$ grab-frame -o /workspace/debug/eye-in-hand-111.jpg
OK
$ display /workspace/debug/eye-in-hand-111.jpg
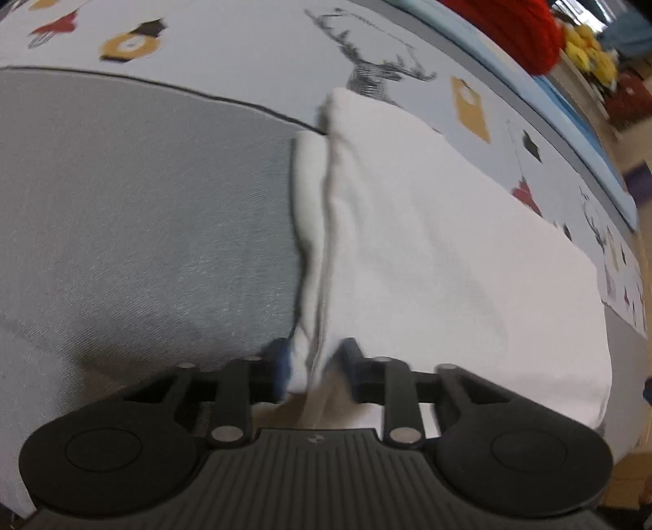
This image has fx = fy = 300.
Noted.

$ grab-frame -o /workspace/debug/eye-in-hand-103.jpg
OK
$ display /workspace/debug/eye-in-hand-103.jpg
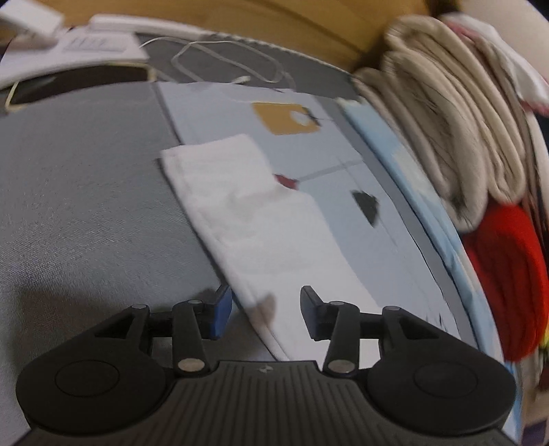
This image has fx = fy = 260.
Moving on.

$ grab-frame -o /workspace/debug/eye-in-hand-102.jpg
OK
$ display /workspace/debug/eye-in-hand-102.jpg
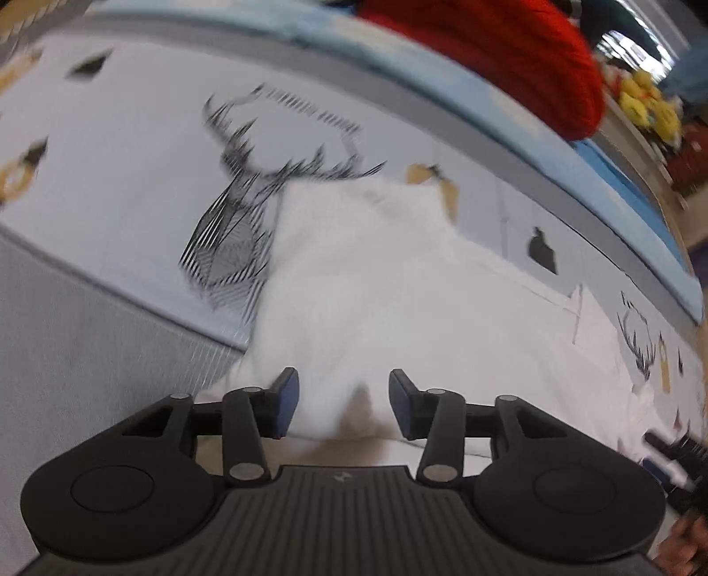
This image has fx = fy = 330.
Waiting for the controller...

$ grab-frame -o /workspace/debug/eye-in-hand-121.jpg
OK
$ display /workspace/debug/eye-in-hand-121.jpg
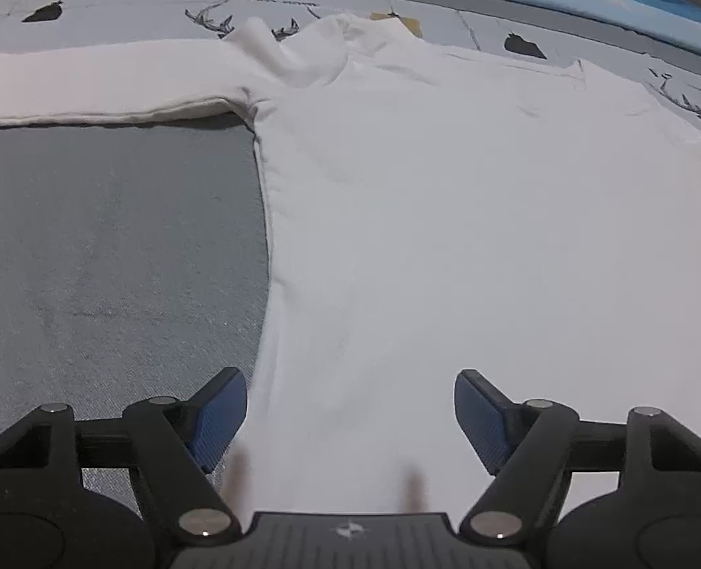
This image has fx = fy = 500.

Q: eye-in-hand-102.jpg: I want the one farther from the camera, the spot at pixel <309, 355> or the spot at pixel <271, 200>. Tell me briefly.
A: The spot at pixel <271, 200> is further away.
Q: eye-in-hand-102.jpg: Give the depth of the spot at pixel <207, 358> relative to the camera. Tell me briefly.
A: 18.7 centimetres from the camera.
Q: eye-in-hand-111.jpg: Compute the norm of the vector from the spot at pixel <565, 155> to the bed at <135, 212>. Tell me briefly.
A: I'd say 79.5 centimetres.
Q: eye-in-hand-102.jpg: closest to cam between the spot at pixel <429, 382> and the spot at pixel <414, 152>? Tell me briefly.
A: The closer one is the spot at pixel <429, 382>.
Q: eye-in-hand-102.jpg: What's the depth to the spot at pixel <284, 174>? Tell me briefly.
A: That's 26.0 centimetres.
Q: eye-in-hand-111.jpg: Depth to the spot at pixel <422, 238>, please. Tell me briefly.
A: Close to 19.1 centimetres.
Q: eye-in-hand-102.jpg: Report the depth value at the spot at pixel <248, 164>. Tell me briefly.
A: 25.2 centimetres, roughly.
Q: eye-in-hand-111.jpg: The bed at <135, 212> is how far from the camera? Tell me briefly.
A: Its depth is about 15.5 centimetres.
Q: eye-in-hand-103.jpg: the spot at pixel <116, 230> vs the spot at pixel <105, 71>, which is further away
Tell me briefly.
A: The spot at pixel <105, 71>, it's more distant.
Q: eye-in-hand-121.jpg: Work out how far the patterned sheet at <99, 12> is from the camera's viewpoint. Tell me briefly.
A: The depth is 48.1 centimetres.
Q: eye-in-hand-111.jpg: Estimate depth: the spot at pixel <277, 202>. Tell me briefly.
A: About 19.0 centimetres from the camera.
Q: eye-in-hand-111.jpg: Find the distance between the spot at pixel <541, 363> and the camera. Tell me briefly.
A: Its depth is about 20.8 centimetres.
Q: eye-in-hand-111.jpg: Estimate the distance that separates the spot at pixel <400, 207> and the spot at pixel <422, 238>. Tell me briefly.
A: Approximately 2.5 centimetres.
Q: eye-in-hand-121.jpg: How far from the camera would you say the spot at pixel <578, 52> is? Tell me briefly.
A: It's roughly 57.2 centimetres from the lens.
